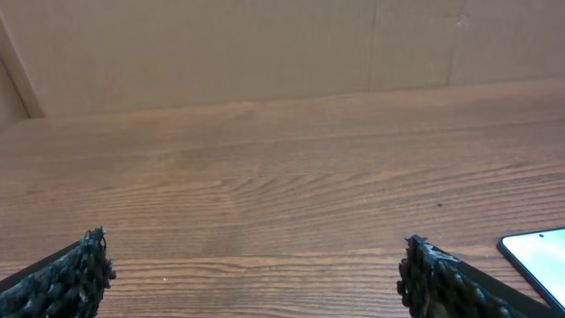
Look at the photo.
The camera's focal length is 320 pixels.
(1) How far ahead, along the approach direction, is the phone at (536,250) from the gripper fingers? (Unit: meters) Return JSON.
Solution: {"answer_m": 0.126}
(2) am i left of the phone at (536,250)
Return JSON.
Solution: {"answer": true}
